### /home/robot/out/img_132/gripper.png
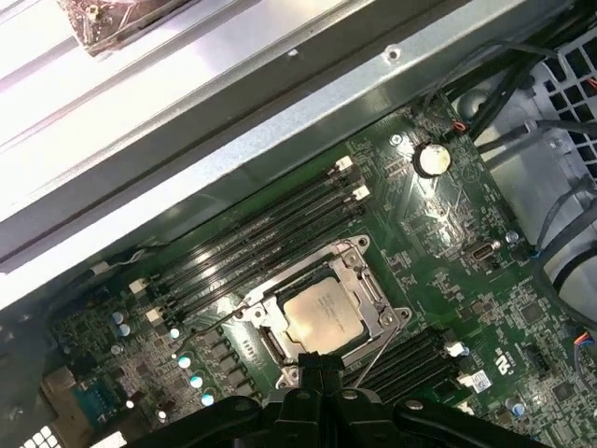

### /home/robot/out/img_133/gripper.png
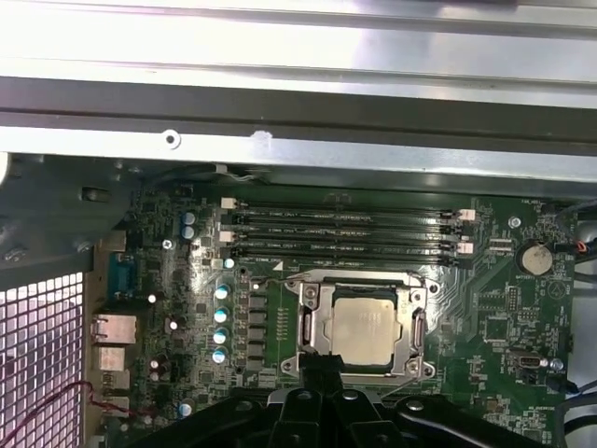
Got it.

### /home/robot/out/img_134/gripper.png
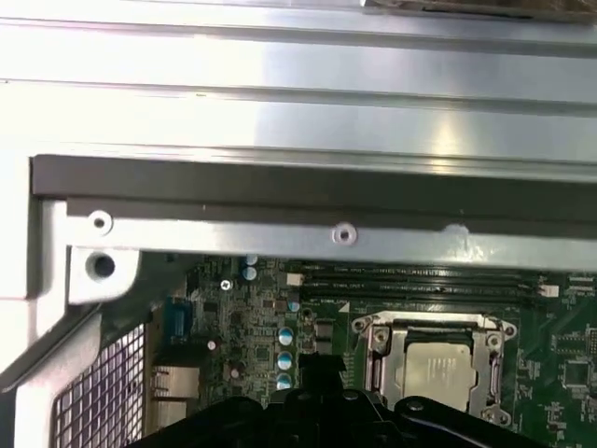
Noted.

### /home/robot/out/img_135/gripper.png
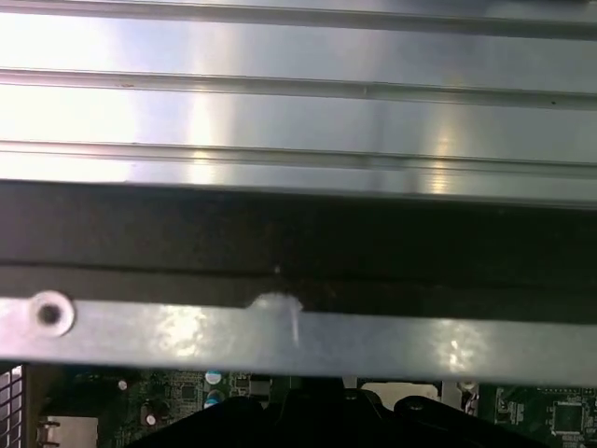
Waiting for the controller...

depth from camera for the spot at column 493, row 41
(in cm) 21.2 cm
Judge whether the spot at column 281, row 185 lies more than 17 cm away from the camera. Yes
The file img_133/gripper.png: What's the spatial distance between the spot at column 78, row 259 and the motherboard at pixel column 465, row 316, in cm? 24.3 cm
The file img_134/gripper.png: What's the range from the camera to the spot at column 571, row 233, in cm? 7.7 cm
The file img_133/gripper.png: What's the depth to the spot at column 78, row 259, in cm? 20.1 cm
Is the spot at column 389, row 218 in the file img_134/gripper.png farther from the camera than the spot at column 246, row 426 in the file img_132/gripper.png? No
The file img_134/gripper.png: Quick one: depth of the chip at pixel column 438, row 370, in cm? 22.2 cm
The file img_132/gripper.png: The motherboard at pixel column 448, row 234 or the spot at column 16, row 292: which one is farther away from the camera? The motherboard at pixel column 448, row 234
